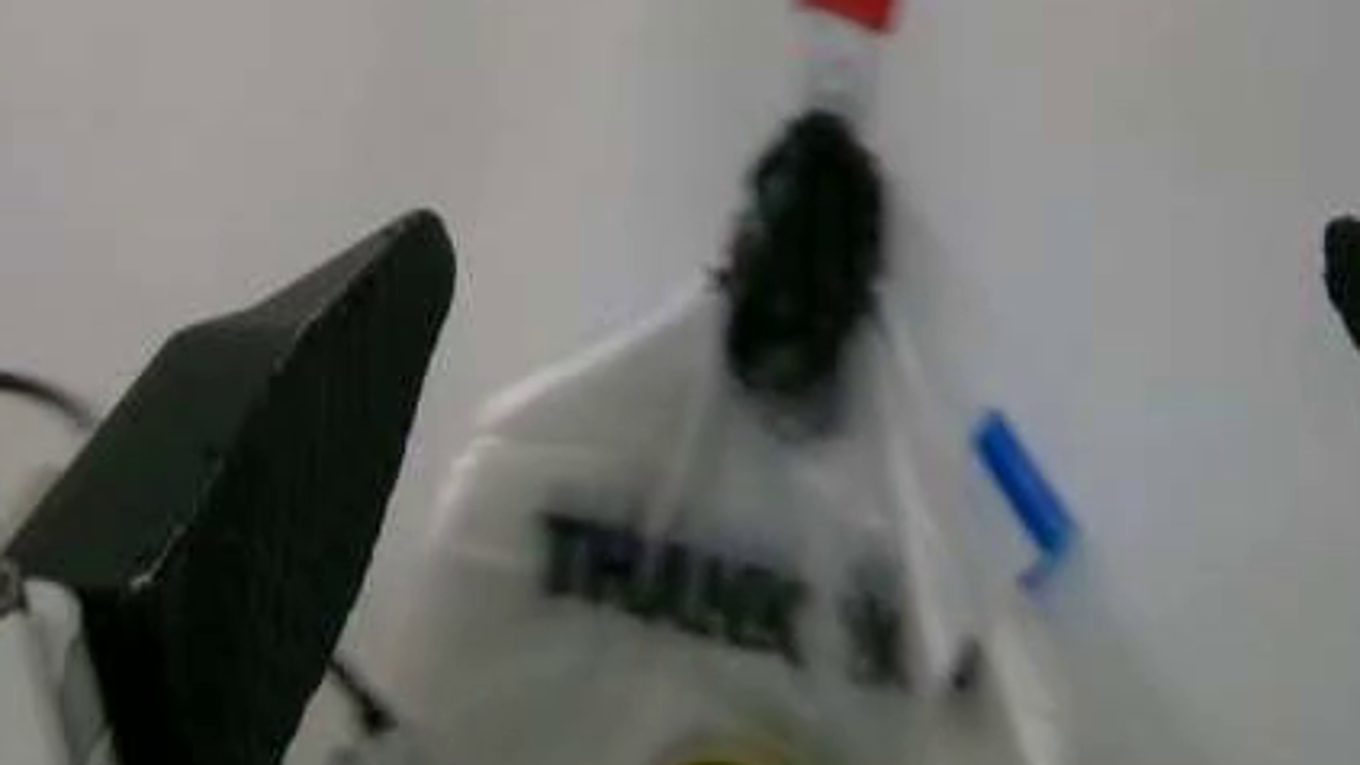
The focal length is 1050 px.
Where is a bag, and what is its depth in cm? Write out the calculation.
Position in the image: (725, 686)
Opposite edges: (420, 603), (1034, 612)
Size in pixels = √((1034 − 420)² + (612 − 603)²) = 614 px
Real size ≈ 31.4 cm
Distance from the camera = focal length × real size / size in pixels = 1050 × 31.4 / 614 = 53.7 cm
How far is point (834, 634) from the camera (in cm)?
48.2
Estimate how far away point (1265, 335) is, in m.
0.468
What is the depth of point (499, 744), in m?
0.532
